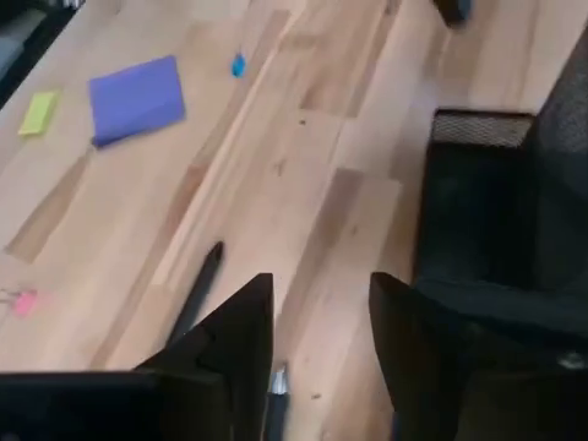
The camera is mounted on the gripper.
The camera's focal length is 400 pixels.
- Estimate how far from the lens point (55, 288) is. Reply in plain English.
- Close to 26.4 cm.
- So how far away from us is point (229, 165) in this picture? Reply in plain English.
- Estimated at 27.8 cm.
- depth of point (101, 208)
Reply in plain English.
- Somewhere near 28.5 cm.
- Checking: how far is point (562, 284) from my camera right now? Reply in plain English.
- Its depth is about 15.5 cm.
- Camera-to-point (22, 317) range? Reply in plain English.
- 26.0 cm from the camera.
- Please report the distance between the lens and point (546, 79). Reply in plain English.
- It's roughly 25.8 cm from the lens.
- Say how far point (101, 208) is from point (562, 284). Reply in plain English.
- Around 27.9 cm.
